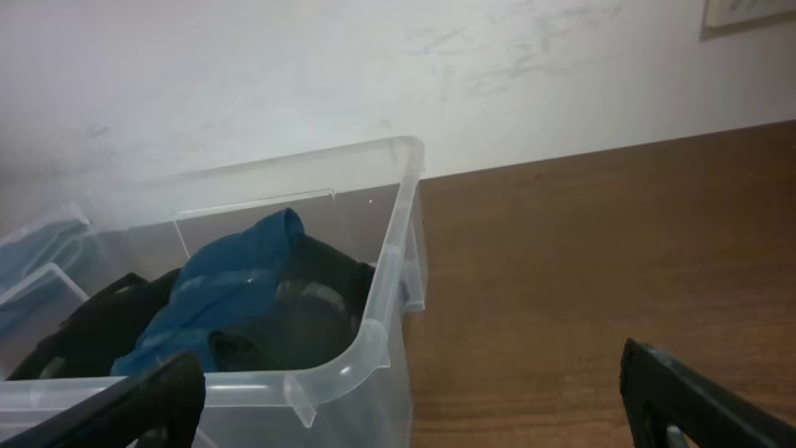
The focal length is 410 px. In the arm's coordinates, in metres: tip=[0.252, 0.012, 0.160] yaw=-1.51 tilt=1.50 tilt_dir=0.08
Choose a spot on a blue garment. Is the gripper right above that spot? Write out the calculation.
Blue garment: at (225, 286)
Spot straight below the gripper: below the image
Offset right in the image: about -0.166 m
Offset up in the image: about 0.200 m
Image right, in the arm's axes = (cos(yaw), sin(yaw)) = (cos(-1.51), sin(-1.51)) = (0.061, -0.998)
Image up, in the arm's axes = (-sin(yaw), cos(yaw)) = (0.998, 0.061)
Move = offset right * image right + offset up * image up = -0.166 * (0.061, -0.998) + 0.200 * (0.998, 0.061) = (0.189, 0.178) m
New position = tip + move = (0.252, 0.012) + (0.189, 0.178) = (0.441, 0.190) m
Distance to move = sqrt(0.189^2 + 0.178^2) = 0.260 m
Lined up (within 0.02 m)? 0.260 >= 0.02, so no
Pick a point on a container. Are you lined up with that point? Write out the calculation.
Container: at (361, 200)
Spot straight below the gripper: below the image
Offset right in the image: about -0.057 m
Offset up in the image: about 0.304 m
Image right, in the arm's axes = (cos(yaw), sin(yaw)) = (cos(-1.51), sin(-1.51)) = (0.061, -0.998)
Image up, in the arm's axes = (-sin(yaw), cos(yaw)) = (0.998, 0.061)
Move = offset right * image right + offset up * image up = -0.057 * (0.061, -0.998) + 0.304 * (0.998, 0.061) = (0.300, 0.075) m
New position = tip + move = (0.252, 0.012) + (0.300, 0.075) = (0.552, 0.087) m
Distance to move = sqrt(0.300^2 + 0.075^2) = 0.309 m
Lined up (within 0.02 m)? 0.309 >= 0.02, so no
